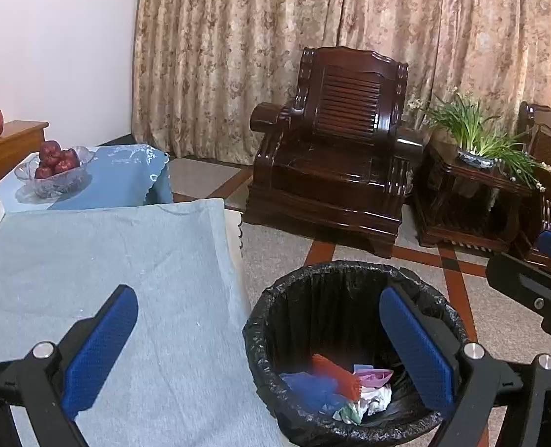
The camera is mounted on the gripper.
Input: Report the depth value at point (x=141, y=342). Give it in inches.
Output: 14.7 inches
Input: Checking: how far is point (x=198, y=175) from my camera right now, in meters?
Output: 2.186 meters
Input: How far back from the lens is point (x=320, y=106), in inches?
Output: 72.6 inches
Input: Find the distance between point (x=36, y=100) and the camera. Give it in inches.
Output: 56.9 inches
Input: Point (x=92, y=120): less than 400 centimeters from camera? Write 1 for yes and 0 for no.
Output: 1
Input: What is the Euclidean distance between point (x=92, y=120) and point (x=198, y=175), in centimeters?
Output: 103.6 centimeters
